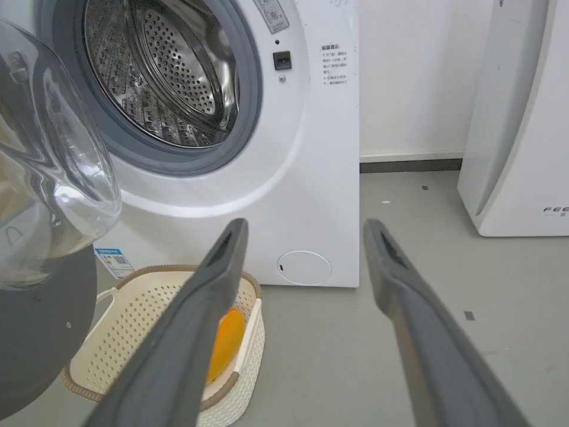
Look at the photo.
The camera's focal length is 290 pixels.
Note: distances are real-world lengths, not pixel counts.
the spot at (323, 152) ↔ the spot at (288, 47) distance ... 14.3 centimetres
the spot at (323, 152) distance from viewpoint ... 42.5 centimetres
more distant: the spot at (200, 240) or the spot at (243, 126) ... the spot at (200, 240)
